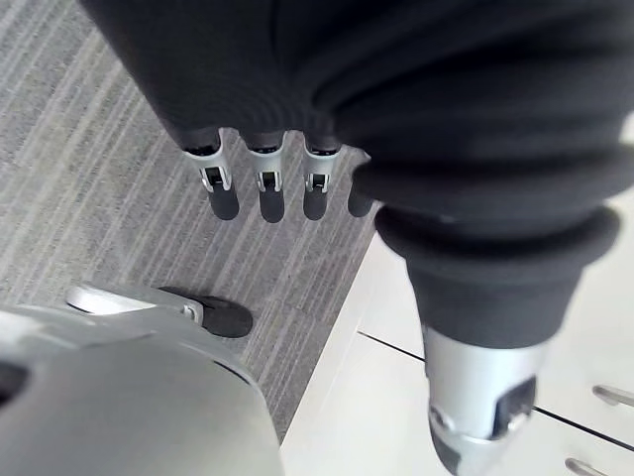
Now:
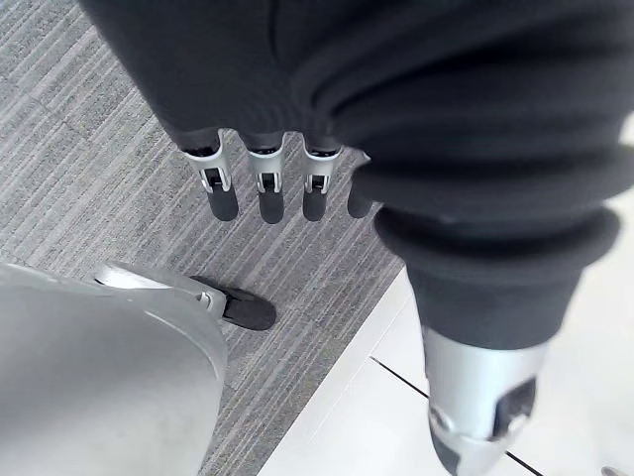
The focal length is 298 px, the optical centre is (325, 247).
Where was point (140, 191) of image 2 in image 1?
[82, 209]
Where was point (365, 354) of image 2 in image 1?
[352, 330]
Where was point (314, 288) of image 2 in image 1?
[289, 275]
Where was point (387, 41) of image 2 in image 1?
on the gripper
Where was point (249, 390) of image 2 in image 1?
hidden
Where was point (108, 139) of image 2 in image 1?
[35, 158]
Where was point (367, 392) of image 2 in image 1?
[359, 365]
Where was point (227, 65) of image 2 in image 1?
on the gripper
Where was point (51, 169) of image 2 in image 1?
out of view
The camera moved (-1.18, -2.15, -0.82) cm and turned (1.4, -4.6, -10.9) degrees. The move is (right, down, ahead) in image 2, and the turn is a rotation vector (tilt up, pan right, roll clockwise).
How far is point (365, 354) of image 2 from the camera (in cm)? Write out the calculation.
In image 1: (352, 330)
Lens distortion: small
With the camera's turn undone = (352, 330) rotated by (-1.4, 4.6, 10.9) degrees = (359, 345)
Parallax in y = 345 − 354 = -9 px, too small to triangulate
Estimated depth ≈ 57.9 cm
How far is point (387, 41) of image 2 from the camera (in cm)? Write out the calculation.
In image 1: it moves with the camera, so can't triangulate
Estimated depth ≈ 5.5 cm
